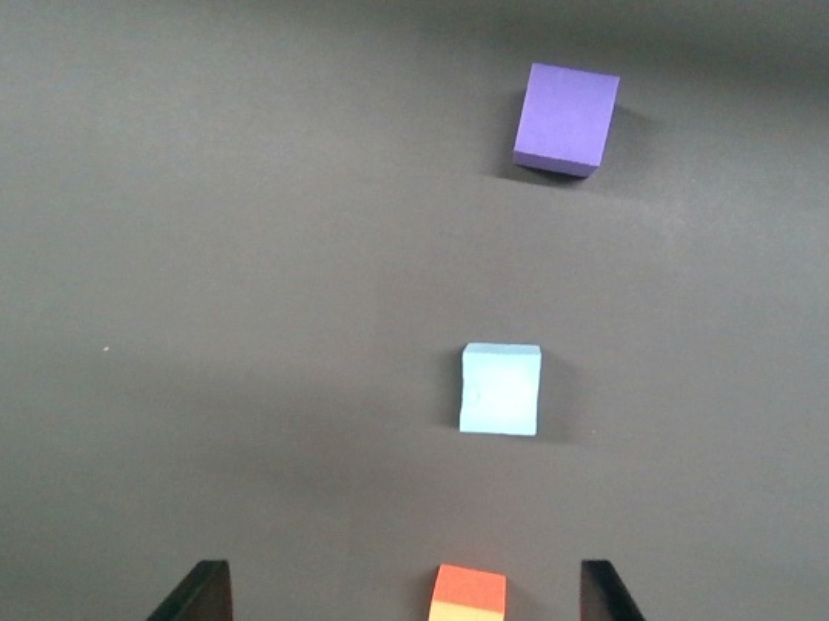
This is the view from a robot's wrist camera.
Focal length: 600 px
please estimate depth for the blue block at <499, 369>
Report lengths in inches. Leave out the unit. 18.5
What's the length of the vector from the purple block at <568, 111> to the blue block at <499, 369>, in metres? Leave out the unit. 0.193
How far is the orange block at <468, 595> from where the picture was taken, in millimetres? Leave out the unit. 502
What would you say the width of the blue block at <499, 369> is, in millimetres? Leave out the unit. 58
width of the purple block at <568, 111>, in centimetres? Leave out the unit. 6.0
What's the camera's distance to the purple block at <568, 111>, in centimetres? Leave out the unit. 40.7
